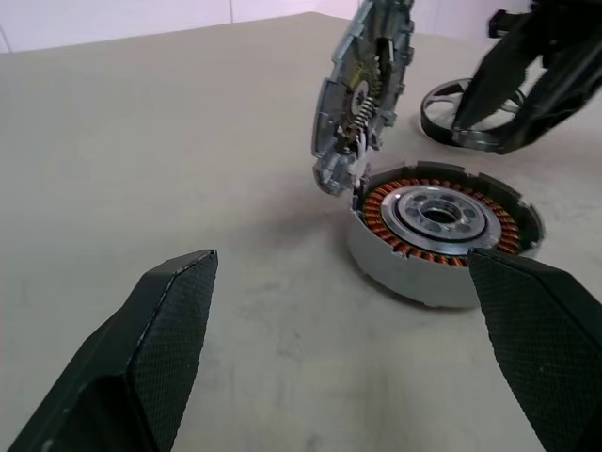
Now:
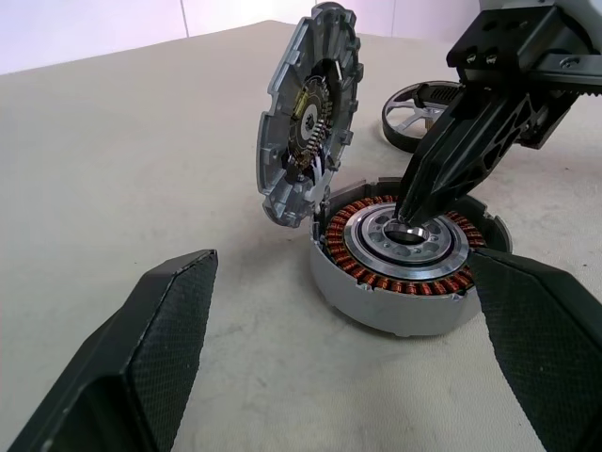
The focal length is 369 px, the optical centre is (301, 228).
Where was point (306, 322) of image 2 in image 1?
[338, 287]
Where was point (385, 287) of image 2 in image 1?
[419, 256]
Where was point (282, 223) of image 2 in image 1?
[327, 190]
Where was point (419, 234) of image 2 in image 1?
[454, 214]
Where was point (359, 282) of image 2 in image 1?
[395, 250]
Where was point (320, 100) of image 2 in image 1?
[372, 78]
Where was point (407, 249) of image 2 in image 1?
[441, 226]
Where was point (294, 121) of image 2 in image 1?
[348, 93]
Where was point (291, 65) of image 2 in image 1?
[355, 37]
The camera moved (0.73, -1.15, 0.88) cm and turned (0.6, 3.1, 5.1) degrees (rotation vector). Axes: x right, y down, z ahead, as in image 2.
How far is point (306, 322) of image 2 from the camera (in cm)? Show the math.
Match in image 1: (338, 287)
Lens distortion: small
With the camera's turn undone = (338, 287) rotated by (-0.6, -3.1, -5.1) degrees = (323, 288)
Disparity in y = 288 - 322 = -34 px
Pixels from centre = 288 - 228 = 60 px
Depth = (focal length × move down - pixels from centre × move ahead) / disparity = (369 × (-1.15) - 60 × 0.88) / (-34) = (-424.35 - 52.8) / (-34) = -477.15 / (-34) = 14.0 cm
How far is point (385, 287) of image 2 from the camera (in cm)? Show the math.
Match in image 1: (419, 256)
Lens distortion: small
With the camera's turn undone = (419, 256) rotated by (-0.6, -3.1, -5.1) degrees = (400, 250)
Disparity in y = 250 - 287 = -37 px
Pixels from centre = 250 - 228 = 22 px
Depth = (focal length × move down - pixels from centre × move ahead) / disparity = (369 × (-1.15) - 22 × 0.88) / (-37) = (-424.35 - 19.36) / (-37) = -443.71 / (-37) = 12.0 cm
